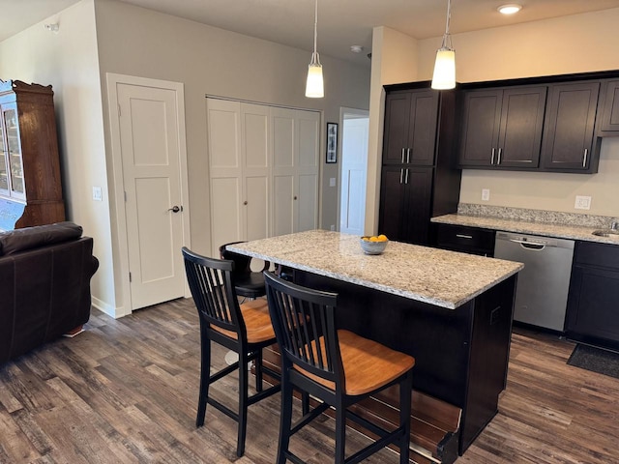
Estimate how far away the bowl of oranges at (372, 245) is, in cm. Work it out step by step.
Opposite edges: (360, 241), (388, 241)
Actual span: about 15.9 cm
Span in the image = 388 - 360 = 28 px
Focal length: about 420 px
Distance = focal length * actual span / span in the image = 420 * 15.9 / 28 = 238.5 cm
